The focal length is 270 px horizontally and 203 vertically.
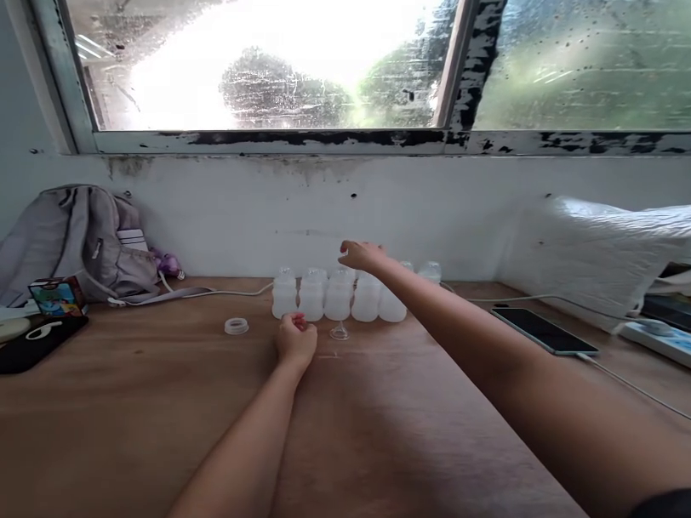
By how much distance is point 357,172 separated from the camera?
652 mm

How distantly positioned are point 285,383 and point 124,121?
3.114 m

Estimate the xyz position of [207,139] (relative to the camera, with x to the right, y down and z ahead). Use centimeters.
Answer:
(-32.9, -38.2, 59.3)

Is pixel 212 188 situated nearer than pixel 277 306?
No

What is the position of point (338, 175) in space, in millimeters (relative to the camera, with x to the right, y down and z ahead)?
(-20, -261, 651)

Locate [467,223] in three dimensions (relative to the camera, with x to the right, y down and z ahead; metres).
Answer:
(0.297, -0.120, 0.764)

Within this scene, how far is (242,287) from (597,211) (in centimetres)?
78.0

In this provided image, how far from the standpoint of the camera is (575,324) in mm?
647

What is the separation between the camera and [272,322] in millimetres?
506

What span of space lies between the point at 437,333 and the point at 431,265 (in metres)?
0.287

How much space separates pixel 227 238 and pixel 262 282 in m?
0.184

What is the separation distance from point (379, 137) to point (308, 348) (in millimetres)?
630

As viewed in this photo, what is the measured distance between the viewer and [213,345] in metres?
0.416

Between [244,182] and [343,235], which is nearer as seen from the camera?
[244,182]

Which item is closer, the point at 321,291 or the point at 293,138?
the point at 321,291

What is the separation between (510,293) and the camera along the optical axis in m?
0.799

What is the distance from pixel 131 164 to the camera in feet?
1.813

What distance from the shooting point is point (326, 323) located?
527 mm

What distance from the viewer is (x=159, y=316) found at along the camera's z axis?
479 millimetres

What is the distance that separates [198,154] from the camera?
0.579 m

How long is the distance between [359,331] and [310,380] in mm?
167
